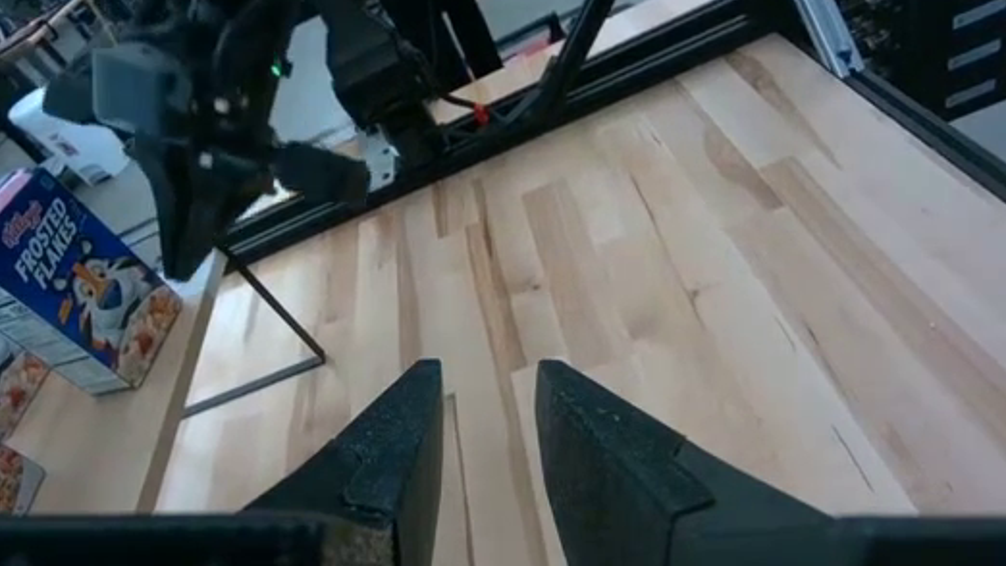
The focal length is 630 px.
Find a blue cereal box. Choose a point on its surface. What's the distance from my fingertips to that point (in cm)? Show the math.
Where the fingertips would meet: at (491, 386), depth ≈ 11.0 cm
Blue cereal box: at (31, 262), depth ≈ 33.2 cm
Ahead = object depth - fingertip depth = 33.2 - 11.0 = 22.2 cm
Right of the fingertips ≈ -22.6 cm
Down from the fingertips ≈ -2.7 cm
Straight-line distance = √(ahead² + right² + down²) = √(22.2² + (-22.6)² + (-2.7)²) = 31.8 cm
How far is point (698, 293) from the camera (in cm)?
42.4
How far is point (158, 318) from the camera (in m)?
0.39
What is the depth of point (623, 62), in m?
0.64
